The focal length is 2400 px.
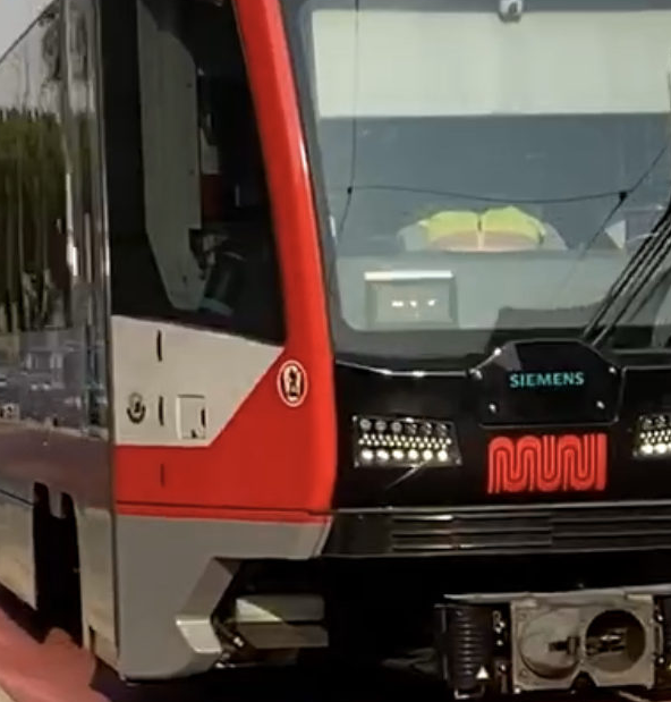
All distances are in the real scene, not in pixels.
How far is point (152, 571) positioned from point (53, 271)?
2195 millimetres

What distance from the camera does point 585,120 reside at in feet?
28.6

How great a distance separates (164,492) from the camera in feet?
28.9

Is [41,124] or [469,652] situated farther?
[41,124]

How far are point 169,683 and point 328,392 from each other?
2965mm

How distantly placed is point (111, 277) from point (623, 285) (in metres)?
1.90

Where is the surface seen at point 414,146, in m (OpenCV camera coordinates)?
(0.28, -0.73, 8.62)

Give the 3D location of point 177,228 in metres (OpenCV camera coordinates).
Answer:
(-0.58, -0.45, 8.79)

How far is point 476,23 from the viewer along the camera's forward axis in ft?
28.6

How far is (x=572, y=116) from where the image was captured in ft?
28.6

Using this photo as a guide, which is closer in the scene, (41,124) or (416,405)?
(416,405)

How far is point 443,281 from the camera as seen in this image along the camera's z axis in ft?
27.9

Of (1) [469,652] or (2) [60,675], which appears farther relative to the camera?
(2) [60,675]

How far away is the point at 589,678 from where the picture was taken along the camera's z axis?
8485 millimetres

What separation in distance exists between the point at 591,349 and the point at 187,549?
5.36 ft

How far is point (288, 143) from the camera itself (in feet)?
27.7

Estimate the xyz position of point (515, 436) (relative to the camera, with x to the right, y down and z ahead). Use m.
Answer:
(0.63, 0.30, 8.45)

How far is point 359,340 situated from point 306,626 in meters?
1.20

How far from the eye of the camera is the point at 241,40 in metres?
8.52

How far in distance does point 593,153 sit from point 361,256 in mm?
956

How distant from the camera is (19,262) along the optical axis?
39.0 ft
